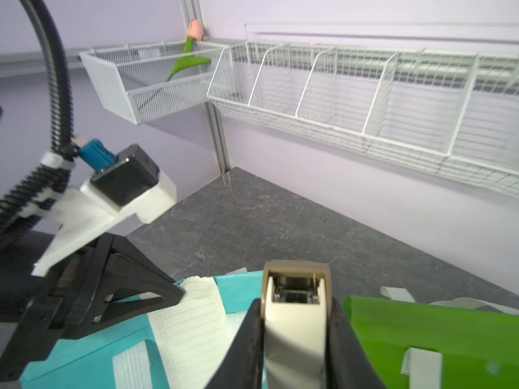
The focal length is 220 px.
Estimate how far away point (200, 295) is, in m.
0.209
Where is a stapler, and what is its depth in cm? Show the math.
Position in the image: (295, 324)
Endpoints: (263, 324), (330, 324)
Apparent size = 330 − 263 = 67 px
Real size ≈ 2.4 cm
Distance = focal length × real size ÷ apparent size = 220 × 2.4 ÷ 67 = 7.9 cm
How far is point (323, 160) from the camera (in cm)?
59.4
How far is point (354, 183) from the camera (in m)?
0.566
